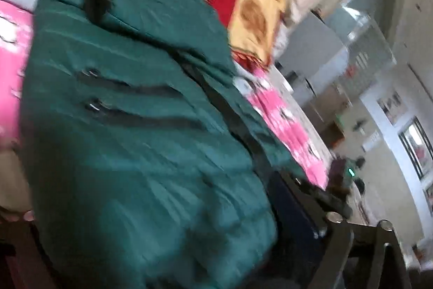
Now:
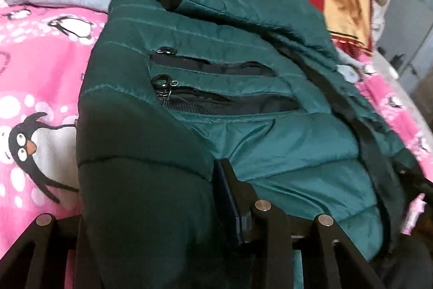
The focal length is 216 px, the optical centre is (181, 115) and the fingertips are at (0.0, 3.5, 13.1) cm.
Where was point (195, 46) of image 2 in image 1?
[115, 67]
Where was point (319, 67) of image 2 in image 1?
[217, 85]
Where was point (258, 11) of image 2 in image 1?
[171, 30]
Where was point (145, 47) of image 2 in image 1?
[73, 66]
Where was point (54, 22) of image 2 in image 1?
out of view
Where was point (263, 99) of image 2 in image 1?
[172, 120]
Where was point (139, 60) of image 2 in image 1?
[69, 81]
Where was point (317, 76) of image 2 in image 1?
[216, 97]
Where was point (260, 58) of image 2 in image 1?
[170, 80]
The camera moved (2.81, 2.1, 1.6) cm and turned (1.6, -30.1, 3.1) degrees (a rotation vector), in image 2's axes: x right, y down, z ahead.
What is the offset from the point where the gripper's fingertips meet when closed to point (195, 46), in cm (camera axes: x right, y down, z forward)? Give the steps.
Match in image 1: (115, 67)
Lens distortion: too large to triangulate
Depth by eye ≈ 17.9 cm
Right of the camera ≈ 1.2 cm
Down from the camera ≈ -5.9 cm
Offset = (right, down, depth) - fingertips = (1.2, -5.9, 17.9) - (0.0, 3.5, 13.1) = (1.2, -9.4, 4.8) cm
Would the fingertips close on that exact spot? no
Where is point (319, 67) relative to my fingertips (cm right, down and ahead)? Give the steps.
Match in image 1: (217, 85)
Lens distortion: too large to triangulate
Depth by eye ≈ 26.9 cm
Right of the camera ≈ 20.4 cm
Down from the camera ≈ -7.1 cm
Offset = (right, down, depth) - fingertips = (20.4, -7.1, 26.9) - (0.0, 3.5, 13.1) = (20.4, -10.6, 13.8) cm
Would the fingertips close on that exact spot? no
